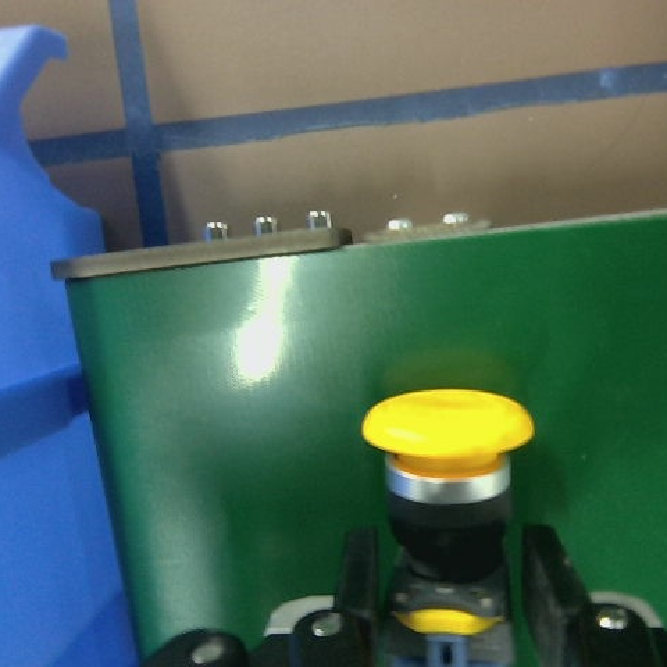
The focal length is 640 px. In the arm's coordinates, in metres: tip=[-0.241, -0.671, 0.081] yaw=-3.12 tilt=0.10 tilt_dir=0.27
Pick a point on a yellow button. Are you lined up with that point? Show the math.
Yellow button: at (442, 431)
Where the gripper would land: (448, 566)
Gap right in the picture ≈ -0.001 m
Gap up in the picture ≈ 0.039 m
Picture right, in the arm's axes = (cos(yaw), sin(yaw)) = (cos(-3.12), sin(-3.12)) = (-1.000, -0.022)
Picture up, in the arm's axes = (-sin(yaw), cos(yaw)) = (0.022, -1.000)
Move = gap right × picture right + gap up × picture up = -0.001 × (-1.000, -0.022) + 0.039 × (0.022, -1.000) = (0.002, -0.039) m
Goal = tip + move = (-0.241, -0.671) + (0.002, -0.039) = (-0.239, -0.710) m
Distance to move = √(0.002² + (-0.039)²) = 0.039 m
Lined up (within 0.02 m)? 0.039 ≥ 0.02, so no
